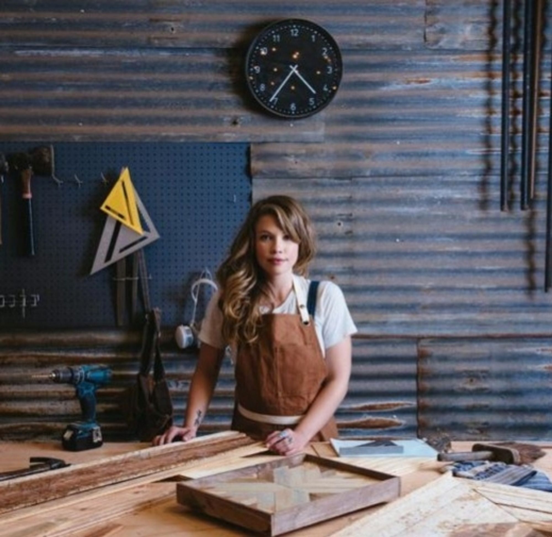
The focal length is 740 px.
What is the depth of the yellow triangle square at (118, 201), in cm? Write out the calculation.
Opposite edges: (128, 168), (103, 212)
Real size across the view ≈ 25.6 cm
Apparent size = √((128 - 103)² + (212 - 168)²) = 51 px
Distance = focal length · real size / apparent size = 740 · 25.6 / 51 = 371.5 cm
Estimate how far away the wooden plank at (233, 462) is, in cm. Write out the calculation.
Opposite edges: (176, 475), (268, 450)
Real size across the view ≈ 26.0 cm
Apparent size = √((268 - 176)² + (475 - 450)²) = 95 px
Distance = focal length · real size / apparent size = 740 · 26.0 / 95 = 202.5 cm
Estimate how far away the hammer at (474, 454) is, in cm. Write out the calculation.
Opposite edges: (438, 454), (520, 457)
Real size across the view ≈ 23.0 cm
Apparent size = √((520 - 438)² + (457 - 454)²) = 82 px
Distance = focal length · real size / apparent size = 740 · 23.0 / 82 = 207.6 cm
